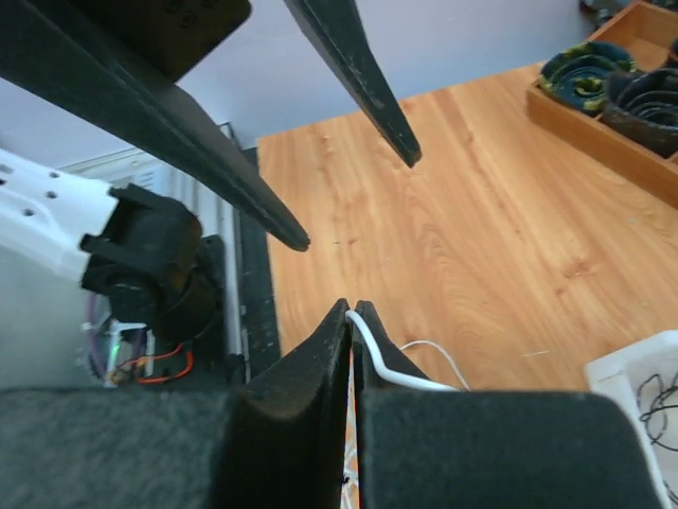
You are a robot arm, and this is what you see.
What distance separates pixel <314, 214> from the camera in m? Digits only.
Answer: 0.514
which one is more distant pixel <67, 244> or pixel <293, 29>
Answer: pixel <293, 29>
Tell me the distance from the viewpoint to pixel <371, 19>. Give it in m. Digits only.
Answer: 0.566
Give me the depth of pixel <125, 173>. Give it in m. Digits only.
Answer: 0.628
Which is farther out, pixel <128, 382> or pixel <104, 188>?
Answer: pixel <128, 382>
How far off is pixel <293, 29> from pixel <67, 244> in m? Digits only.
Answer: 0.386
